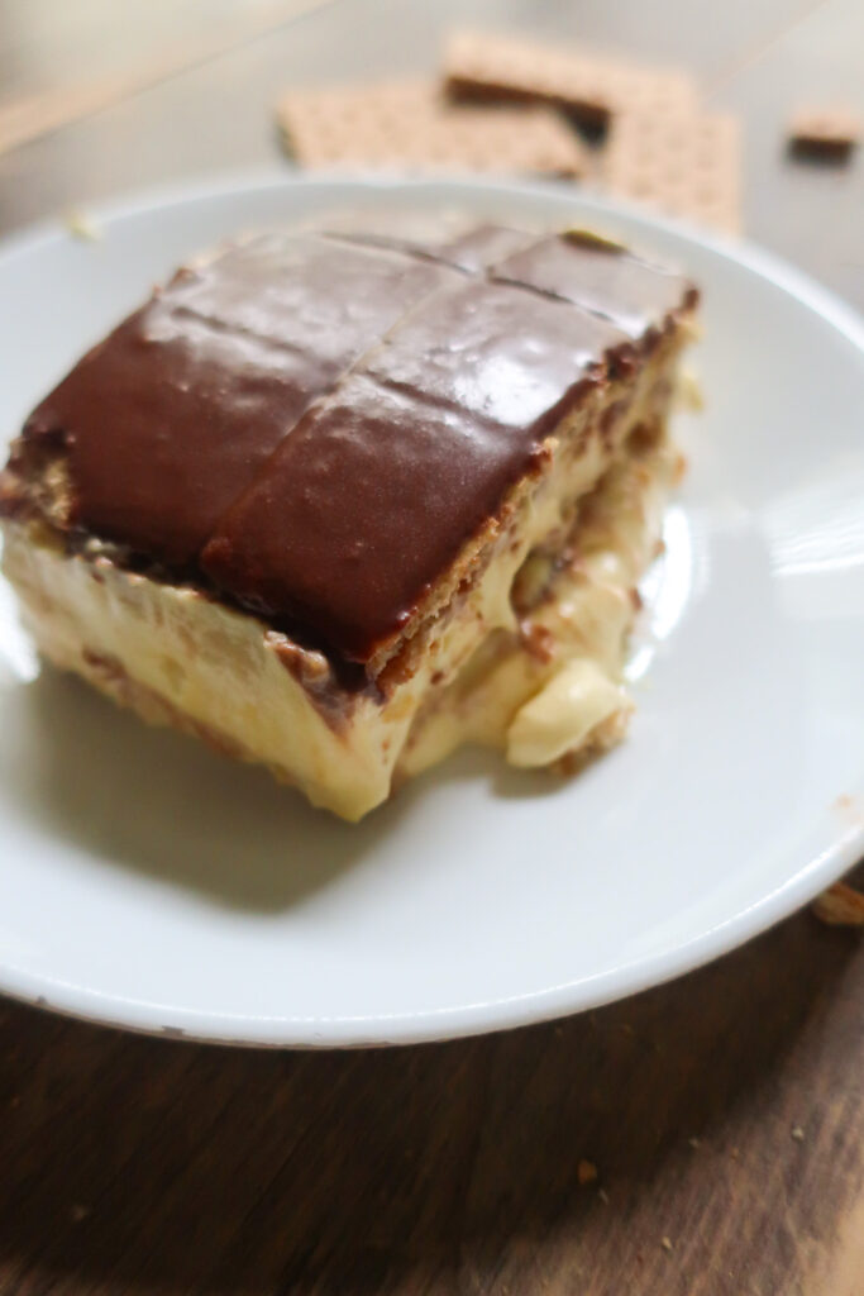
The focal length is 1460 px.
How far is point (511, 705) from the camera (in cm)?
19.8
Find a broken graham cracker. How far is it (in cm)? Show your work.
Pixel: (423, 132)
Edge pixels: (277, 117), (583, 151)
Apparent size = sqrt((583 - 277)^2 + (151 - 117)^2) = 308 px
Physical size ≈ 6.3 cm
Depth = focal length * physical size / apparent size = 1460 * 6.3 / 308 = 29.9 cm
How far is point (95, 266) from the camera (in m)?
0.244
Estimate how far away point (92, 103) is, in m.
0.314
